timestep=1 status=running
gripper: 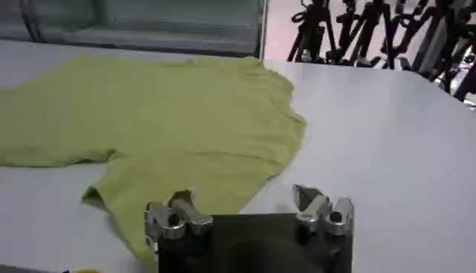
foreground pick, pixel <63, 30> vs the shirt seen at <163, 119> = the shirt seen at <163, 119>
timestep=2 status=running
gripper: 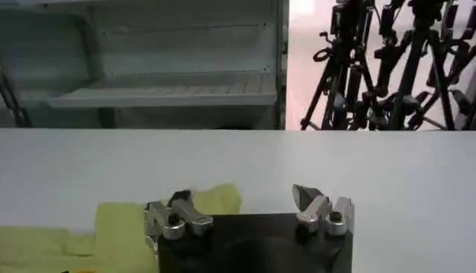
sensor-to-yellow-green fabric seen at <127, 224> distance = 0.241m
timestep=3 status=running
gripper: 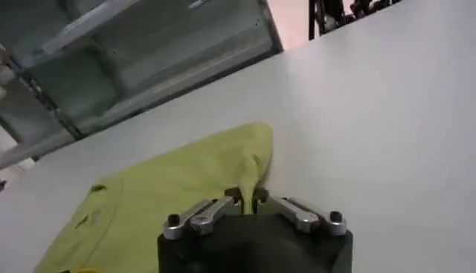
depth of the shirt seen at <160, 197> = 0.273m
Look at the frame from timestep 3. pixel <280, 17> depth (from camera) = 1.233m
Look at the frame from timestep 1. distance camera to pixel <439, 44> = 1.102m
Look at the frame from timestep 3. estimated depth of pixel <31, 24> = 1.044m
